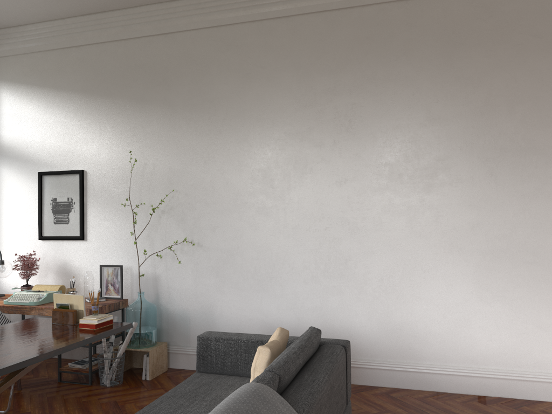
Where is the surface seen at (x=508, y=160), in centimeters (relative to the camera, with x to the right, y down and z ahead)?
(207, -50, 424)

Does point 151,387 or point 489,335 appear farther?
point 151,387

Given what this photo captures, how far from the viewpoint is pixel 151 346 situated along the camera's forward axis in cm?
491

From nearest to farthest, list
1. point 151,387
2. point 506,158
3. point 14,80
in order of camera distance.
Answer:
point 506,158 → point 151,387 → point 14,80

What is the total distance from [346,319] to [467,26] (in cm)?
295

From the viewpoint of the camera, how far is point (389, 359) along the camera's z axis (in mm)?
4532

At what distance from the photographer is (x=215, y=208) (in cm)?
507

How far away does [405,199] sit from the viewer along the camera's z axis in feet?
14.8

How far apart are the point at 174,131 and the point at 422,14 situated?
2.76 metres

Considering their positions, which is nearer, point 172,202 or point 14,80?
point 172,202

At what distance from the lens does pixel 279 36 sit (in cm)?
487

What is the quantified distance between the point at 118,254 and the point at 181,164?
4.16 feet

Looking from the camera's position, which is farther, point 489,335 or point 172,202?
point 172,202

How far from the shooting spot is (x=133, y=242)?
5.36 meters

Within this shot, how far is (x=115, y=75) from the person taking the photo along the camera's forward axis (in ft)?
17.9

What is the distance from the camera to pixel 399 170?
178 inches

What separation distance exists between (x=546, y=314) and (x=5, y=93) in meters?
6.42

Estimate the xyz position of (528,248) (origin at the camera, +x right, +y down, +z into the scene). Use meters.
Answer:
(2.21, 0.27, 4.19)

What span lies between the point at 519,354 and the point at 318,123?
2798 mm

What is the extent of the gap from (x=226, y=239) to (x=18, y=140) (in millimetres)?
2982

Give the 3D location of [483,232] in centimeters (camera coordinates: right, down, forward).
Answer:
(186, 14, 430)

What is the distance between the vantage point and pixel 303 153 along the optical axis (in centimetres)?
479

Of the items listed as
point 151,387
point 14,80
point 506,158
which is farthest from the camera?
point 14,80
